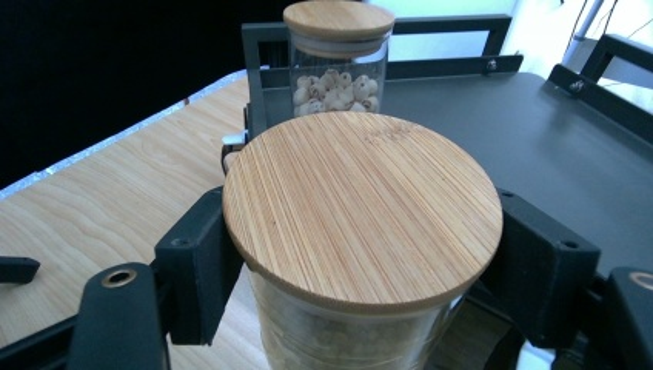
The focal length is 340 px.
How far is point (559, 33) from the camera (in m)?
2.508
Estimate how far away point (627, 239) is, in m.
0.184
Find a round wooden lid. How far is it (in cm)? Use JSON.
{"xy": [334, 20], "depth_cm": 18.7}
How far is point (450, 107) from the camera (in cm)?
29.4
